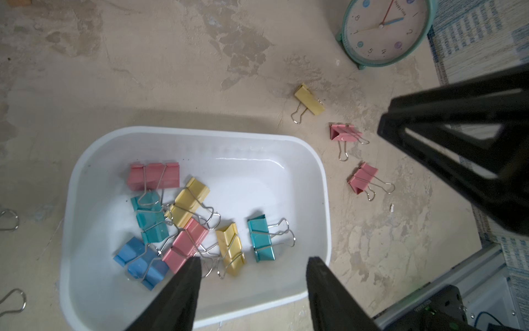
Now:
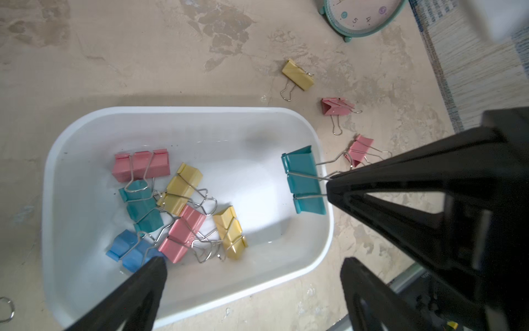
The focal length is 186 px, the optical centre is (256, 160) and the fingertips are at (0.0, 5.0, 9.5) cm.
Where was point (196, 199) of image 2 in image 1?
[201, 213]
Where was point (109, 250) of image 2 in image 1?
[117, 255]
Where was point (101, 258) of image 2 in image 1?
[109, 262]
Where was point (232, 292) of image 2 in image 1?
[229, 310]
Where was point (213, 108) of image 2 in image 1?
[227, 133]
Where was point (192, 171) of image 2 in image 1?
[201, 187]
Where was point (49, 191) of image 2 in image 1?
[72, 198]
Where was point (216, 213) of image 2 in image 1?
[219, 229]
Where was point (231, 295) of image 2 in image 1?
[228, 313]
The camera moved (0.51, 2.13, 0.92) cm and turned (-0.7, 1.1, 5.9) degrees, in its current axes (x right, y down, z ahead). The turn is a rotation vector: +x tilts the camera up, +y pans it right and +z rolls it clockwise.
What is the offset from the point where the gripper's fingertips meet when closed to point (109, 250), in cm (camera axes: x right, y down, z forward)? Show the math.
Same point in image 1: (117, 255)
Lens distortion: small
Corrected for the turn = (117, 255) rotated by (0.7, -1.1, -5.9) degrees = (123, 268)
Shift in y = 268 − 250 = 18 px
Pixels from centre = 268 − 160 = 108 px
Depth = (focal length × move down − pixels from centre × move ahead) / shift = (186 × 2.13 − 108 × 0.92) / 18 = (396.18 − 99.36) / 18 = 296.82 / 18 = 16.5 cm
Right of the camera ≈ -13.1 cm
Down from the camera ≈ 7.5 cm
Offset = (right, down, depth) − fingertips = (-13.1, 7.5, 16.5) − (0.0, 5.0, 9.5) = (-13.1, 2.5, 7.0) cm
Is that point where the fingertips would close? no
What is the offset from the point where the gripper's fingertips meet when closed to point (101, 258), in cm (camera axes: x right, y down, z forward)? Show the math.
Same point in image 1: (109, 262)
Lens distortion: small
Corrected for the turn = (109, 262) rotated by (0.7, -1.1, -5.9) degrees = (116, 275)
Shift in y = 275 − 258 = 17 px
Pixels from centre = 275 − 160 = 115 px
Depth = (focal length × move down − pixels from centre × move ahead) / shift = (186 × 2.13 − 115 × 0.92) / 17 = (396.18 − 105.8) / 17 = 290.38 / 17 = 17.1 cm
Right of the camera ≈ -14.3 cm
Down from the camera ≈ 8.5 cm
Offset = (right, down, depth) − fingertips = (-14.3, 8.5, 17.1) − (0.0, 5.0, 9.5) = (-14.3, 3.5, 7.6) cm
Is that point where the fingertips would close? no
